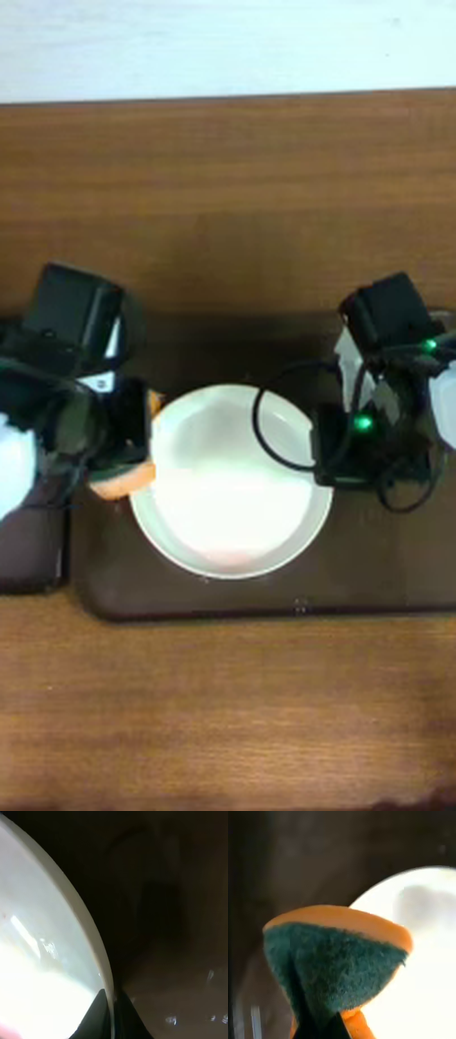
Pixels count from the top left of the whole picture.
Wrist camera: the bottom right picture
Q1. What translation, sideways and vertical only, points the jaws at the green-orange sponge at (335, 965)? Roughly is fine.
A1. Right 5 mm and up 25 mm.

